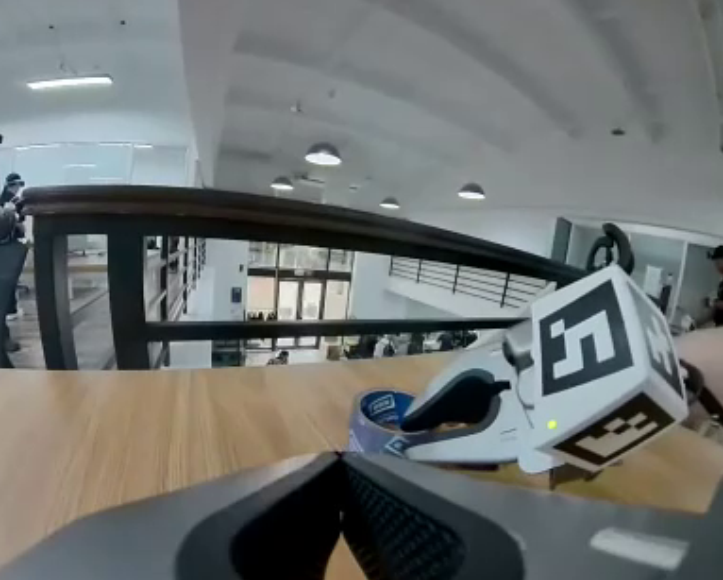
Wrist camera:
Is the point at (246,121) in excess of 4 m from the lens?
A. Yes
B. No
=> A
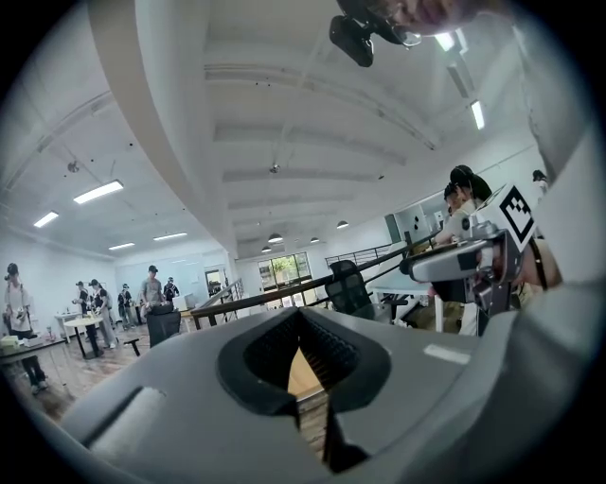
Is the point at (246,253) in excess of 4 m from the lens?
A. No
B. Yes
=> B
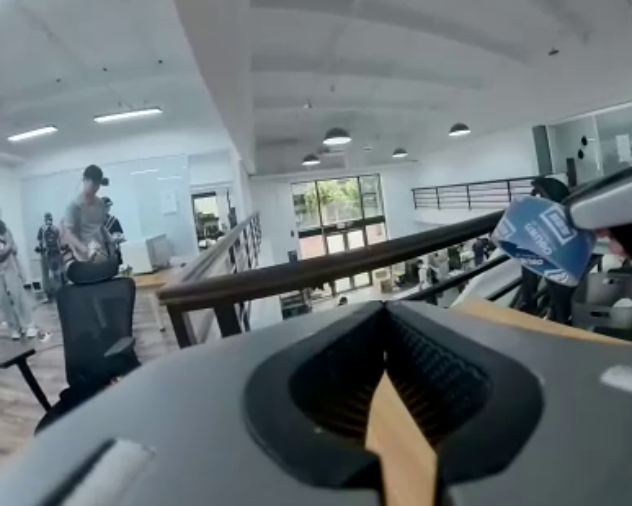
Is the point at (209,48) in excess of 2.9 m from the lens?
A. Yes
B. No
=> B
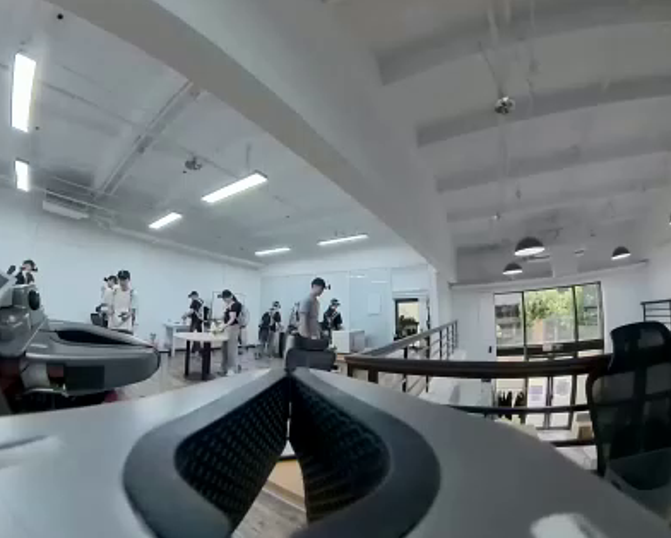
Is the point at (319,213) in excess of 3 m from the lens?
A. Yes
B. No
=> A
